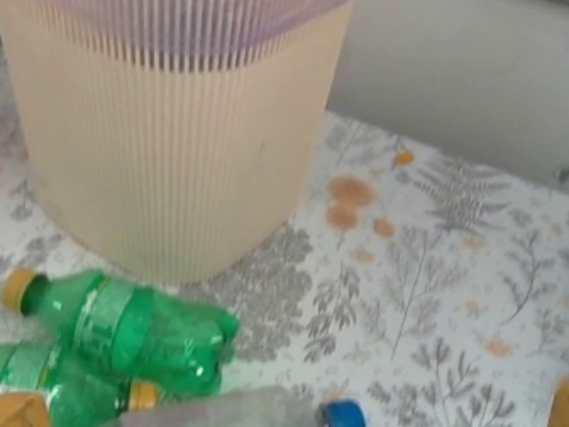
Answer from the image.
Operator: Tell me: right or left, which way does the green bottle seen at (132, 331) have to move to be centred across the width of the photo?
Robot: right
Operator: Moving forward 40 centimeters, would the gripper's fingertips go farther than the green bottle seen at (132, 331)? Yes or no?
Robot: Yes.
